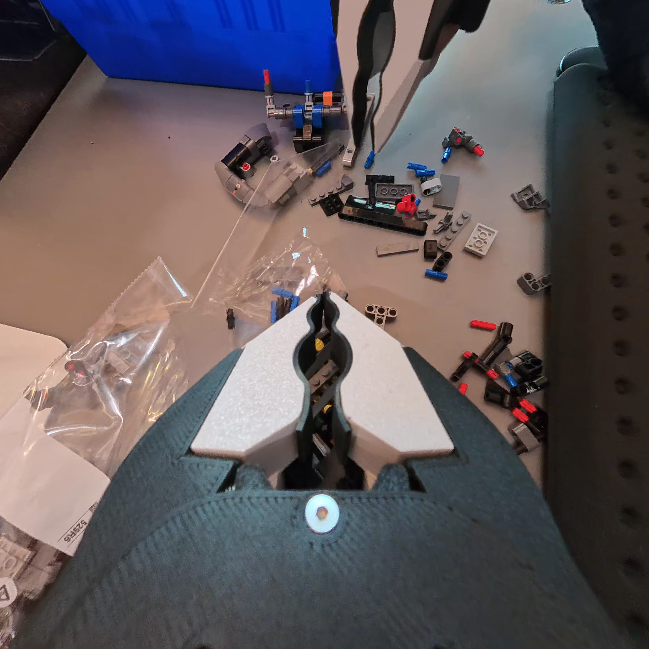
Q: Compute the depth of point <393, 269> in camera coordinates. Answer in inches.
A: 8.3
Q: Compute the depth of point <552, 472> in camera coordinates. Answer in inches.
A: 6.1
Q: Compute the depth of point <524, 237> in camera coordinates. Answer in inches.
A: 8.3
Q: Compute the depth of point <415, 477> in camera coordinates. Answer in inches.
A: 2.3
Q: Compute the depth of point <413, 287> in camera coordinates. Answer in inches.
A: 8.1
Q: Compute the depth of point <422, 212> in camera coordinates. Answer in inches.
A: 8.7
